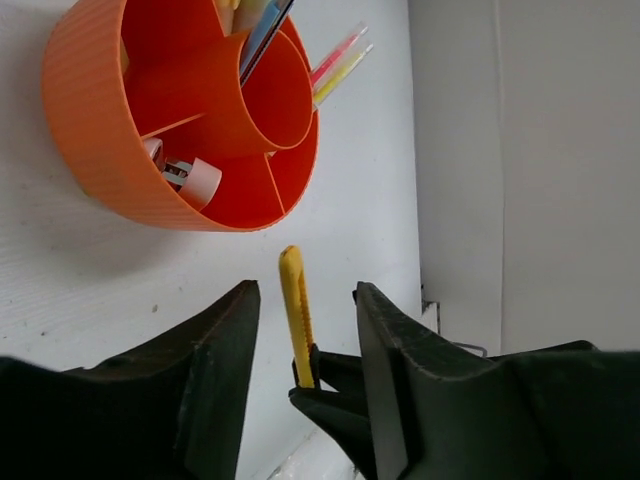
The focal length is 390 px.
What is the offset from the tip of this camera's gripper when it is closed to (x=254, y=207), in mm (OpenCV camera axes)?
(-38, -40, 99)

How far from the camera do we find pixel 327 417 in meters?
0.171

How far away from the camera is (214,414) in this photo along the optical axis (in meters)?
0.092

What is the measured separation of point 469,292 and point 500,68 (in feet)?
1.418

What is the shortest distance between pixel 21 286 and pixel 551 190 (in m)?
0.767

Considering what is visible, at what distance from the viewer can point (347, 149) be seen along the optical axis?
1.667 feet

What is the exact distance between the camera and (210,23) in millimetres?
201

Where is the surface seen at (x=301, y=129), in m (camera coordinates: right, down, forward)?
(-0.012, -0.067, 0.227)

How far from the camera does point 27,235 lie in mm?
210

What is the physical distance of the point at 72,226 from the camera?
0.228 m

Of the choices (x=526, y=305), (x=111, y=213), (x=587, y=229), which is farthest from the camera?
(x=526, y=305)

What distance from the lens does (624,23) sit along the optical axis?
1.982 ft

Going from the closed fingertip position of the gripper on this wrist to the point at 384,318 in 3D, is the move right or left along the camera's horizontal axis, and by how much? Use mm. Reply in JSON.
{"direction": "right", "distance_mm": 22}

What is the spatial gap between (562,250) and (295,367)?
2.309 ft

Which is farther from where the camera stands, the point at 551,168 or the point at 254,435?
the point at 551,168

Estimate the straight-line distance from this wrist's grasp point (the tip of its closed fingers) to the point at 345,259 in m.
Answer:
0.362

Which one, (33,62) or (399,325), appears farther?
(33,62)

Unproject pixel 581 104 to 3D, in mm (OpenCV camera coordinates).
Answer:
(436, -238, 653)

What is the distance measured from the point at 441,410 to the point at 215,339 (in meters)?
0.058

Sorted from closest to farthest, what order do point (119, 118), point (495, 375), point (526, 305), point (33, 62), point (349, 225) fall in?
point (495, 375) < point (119, 118) < point (33, 62) < point (349, 225) < point (526, 305)

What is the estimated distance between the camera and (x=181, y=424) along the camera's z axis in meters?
0.071

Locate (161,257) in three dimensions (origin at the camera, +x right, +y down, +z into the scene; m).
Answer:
(-0.116, 0.009, 0.280)

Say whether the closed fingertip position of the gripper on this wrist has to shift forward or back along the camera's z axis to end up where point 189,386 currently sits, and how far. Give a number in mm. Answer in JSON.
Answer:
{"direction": "back", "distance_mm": 74}

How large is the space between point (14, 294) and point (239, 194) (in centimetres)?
13.3

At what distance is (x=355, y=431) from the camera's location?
0.169 metres

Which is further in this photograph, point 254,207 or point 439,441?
point 254,207

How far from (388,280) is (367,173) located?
0.180m
